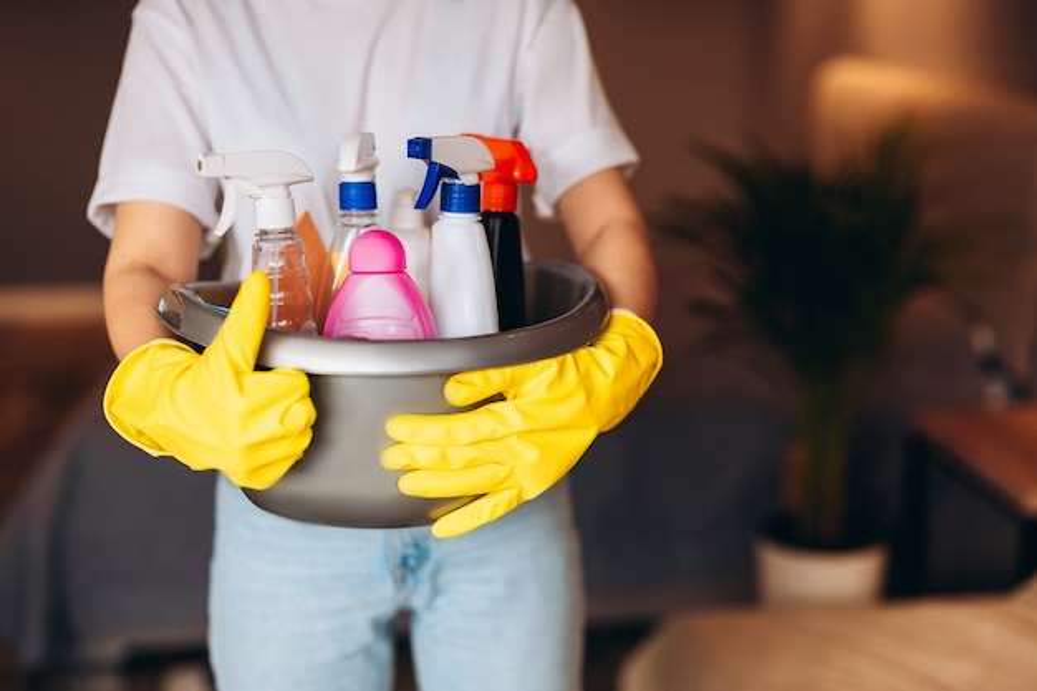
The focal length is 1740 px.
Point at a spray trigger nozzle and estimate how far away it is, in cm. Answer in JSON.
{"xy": [449, 161], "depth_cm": 146.0}
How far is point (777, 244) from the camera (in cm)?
288.8
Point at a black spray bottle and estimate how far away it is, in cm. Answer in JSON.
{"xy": [506, 224], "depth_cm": 155.2}
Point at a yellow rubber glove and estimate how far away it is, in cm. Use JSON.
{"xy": [520, 423], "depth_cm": 142.7}
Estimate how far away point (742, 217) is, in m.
2.936
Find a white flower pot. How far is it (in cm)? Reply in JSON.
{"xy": [819, 574], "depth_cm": 294.8}
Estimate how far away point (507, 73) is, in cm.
171.6
